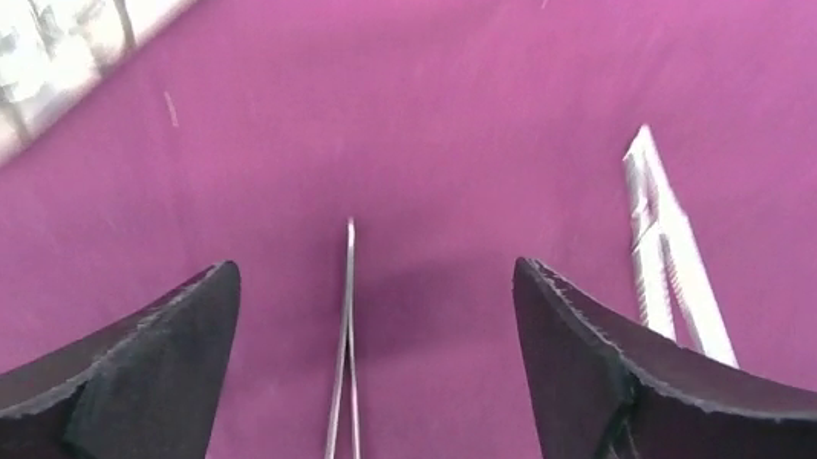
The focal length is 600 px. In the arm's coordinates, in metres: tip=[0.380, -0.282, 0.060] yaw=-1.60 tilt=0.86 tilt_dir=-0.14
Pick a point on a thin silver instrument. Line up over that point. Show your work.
Thin silver instrument: at (667, 259)
Spot straight below the gripper: (365, 248)
Offset right in the image ≈ 0.106 m
Offset up in the image ≈ -0.006 m
Image right, in the arm's axes = (cos(yaw), sin(yaw)) = (cos(-1.60), sin(-1.60)) = (-0.029, -1.000)
Image up, in the arm's axes = (-sin(yaw), cos(yaw)) = (1.000, -0.029)
Move = offset right * image right + offset up * image up = 0.106 * (-0.029, -1.000) + (-0.006) * (1.000, -0.029) = (-0.009, -0.106) m
New position = tip + move = (0.380, -0.282) + (-0.009, -0.106) = (0.371, -0.388) m
Length of the move = sqrt((-0.009)^2 + (-0.106)^2) = 0.106 m
Already lined up (within 0.02 m)? 0.106 >= 0.02, so no
